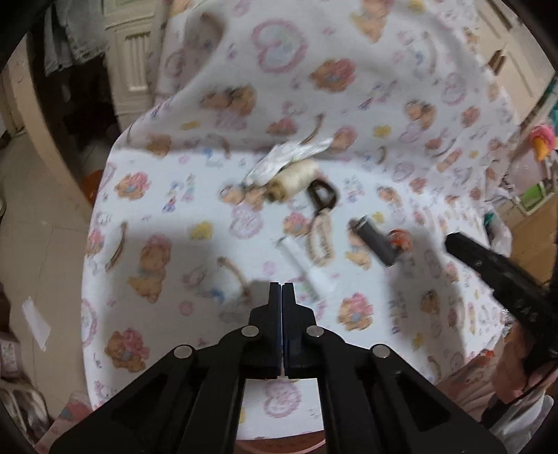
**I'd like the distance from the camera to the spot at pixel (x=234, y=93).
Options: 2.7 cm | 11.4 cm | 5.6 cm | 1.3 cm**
11.4 cm

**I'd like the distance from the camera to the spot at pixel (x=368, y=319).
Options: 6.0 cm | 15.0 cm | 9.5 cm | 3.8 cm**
15.0 cm

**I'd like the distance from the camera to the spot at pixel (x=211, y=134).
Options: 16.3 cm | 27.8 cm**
16.3 cm

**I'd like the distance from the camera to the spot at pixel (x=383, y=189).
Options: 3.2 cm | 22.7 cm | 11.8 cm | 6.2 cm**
22.7 cm

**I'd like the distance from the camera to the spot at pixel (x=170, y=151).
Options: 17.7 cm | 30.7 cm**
17.7 cm

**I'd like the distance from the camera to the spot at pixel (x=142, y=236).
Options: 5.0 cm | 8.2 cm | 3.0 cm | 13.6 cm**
13.6 cm

